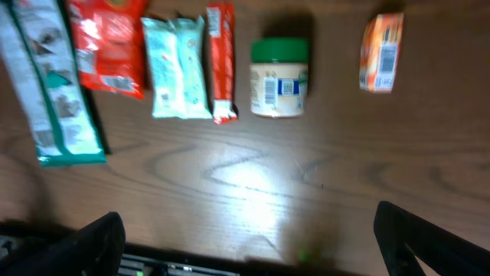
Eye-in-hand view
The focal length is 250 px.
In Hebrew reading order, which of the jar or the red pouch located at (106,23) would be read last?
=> the red pouch
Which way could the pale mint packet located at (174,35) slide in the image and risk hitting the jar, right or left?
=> right
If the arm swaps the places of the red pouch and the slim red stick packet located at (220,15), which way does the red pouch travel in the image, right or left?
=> right
